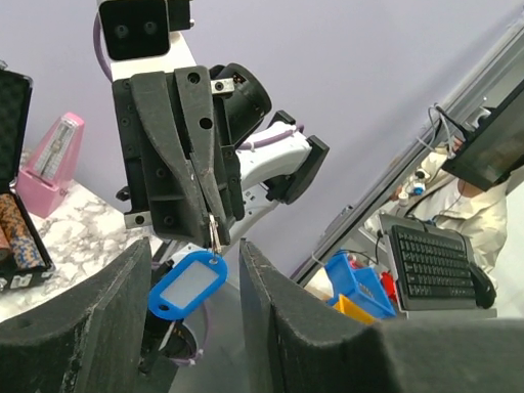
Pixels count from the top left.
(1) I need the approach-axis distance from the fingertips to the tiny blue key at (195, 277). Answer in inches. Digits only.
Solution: 0.4
